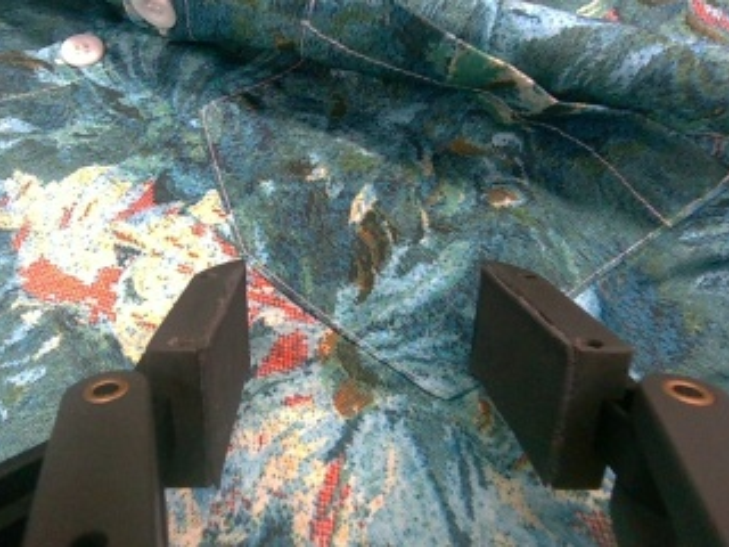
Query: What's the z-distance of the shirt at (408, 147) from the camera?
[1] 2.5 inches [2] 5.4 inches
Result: [2] 5.4 inches
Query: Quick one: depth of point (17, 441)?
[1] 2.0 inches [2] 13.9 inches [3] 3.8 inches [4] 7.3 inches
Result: [3] 3.8 inches
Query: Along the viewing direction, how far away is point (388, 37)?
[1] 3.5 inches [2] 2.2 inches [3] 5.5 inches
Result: [3] 5.5 inches
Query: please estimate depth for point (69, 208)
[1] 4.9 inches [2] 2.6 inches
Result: [1] 4.9 inches
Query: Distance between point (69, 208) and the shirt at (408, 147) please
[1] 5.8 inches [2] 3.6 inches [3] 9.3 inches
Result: [2] 3.6 inches
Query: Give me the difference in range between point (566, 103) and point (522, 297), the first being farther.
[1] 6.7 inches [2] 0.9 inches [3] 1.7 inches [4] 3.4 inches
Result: [3] 1.7 inches
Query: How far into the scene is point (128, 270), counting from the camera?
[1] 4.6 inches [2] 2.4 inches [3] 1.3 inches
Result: [1] 4.6 inches
